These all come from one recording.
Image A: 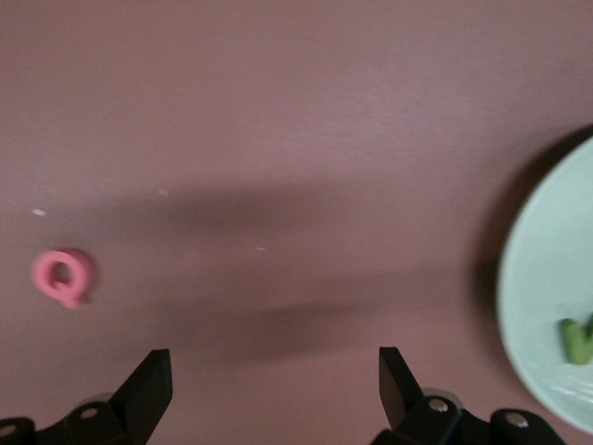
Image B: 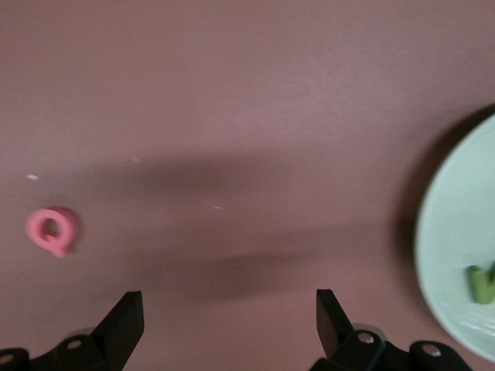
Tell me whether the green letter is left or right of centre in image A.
right
